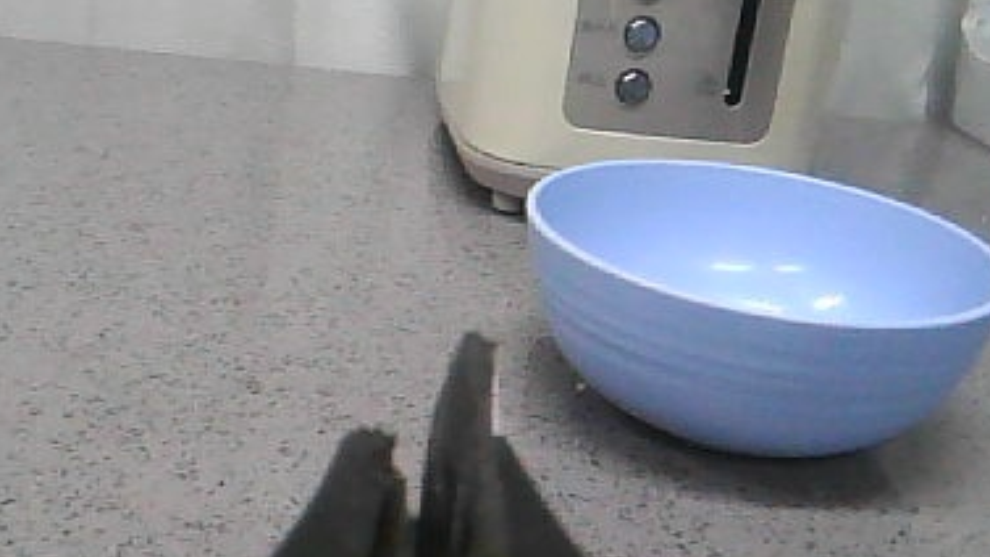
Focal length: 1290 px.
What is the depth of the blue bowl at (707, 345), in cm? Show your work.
True size ≈ 11.4 cm
Edges: (538, 279), (982, 343)
Apparent size = √((982 − 538)² + (343 − 279)²) = 449 px
Distance = focal length × true size ÷ apparent size = 1290 × 11.4 ÷ 449 = 32.8 cm
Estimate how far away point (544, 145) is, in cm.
51.5
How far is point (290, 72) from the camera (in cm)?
76.0
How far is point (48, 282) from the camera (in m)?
0.428
